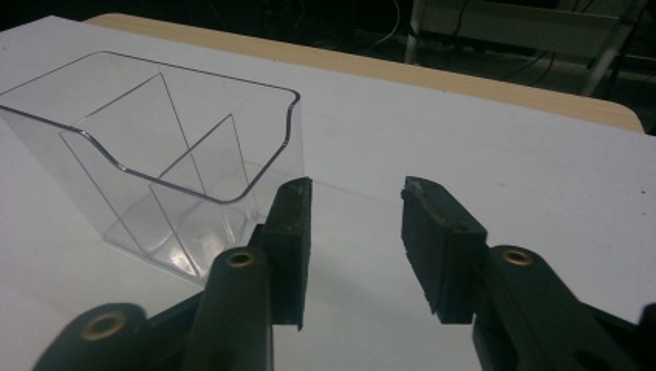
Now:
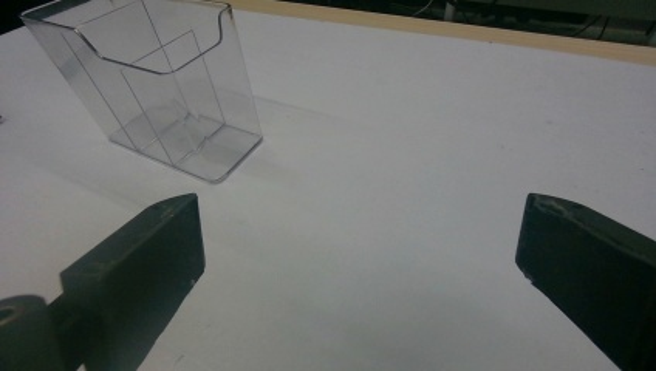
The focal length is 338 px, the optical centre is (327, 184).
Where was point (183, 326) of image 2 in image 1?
out of view
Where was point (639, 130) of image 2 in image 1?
[589, 195]
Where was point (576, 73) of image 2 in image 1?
[528, 129]
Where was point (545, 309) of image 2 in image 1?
out of view
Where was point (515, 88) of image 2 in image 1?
[470, 145]
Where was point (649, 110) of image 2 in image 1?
[596, 172]
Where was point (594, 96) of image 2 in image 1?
[546, 155]
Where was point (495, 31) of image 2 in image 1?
[451, 77]
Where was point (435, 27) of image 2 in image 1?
[392, 70]
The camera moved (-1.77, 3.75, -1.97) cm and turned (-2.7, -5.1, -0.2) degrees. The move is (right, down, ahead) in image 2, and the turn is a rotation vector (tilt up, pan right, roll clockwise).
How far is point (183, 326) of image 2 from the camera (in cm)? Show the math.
Match in image 1: out of view, so can't triangulate
Depth ≈ 17.0 cm
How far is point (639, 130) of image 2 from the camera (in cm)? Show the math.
Match in image 1: (589, 195)
Lens distortion: small
With the camera's turn undone = (589, 195) rotated by (2.7, 5.1, 0.2) degrees = (641, 180)
Shift in y = 180 − 130 = 50 px
Pixels from centre = 180 − 184 = -4 px
Depth = (focal length × move down − pixels from centre × move ahead) / shift = (338 × 3.75 − (-4) × (-1.97)) / 50 = (1267.5 − 7.88) / 50 = 1259.62 / 50 = 25.2 cm
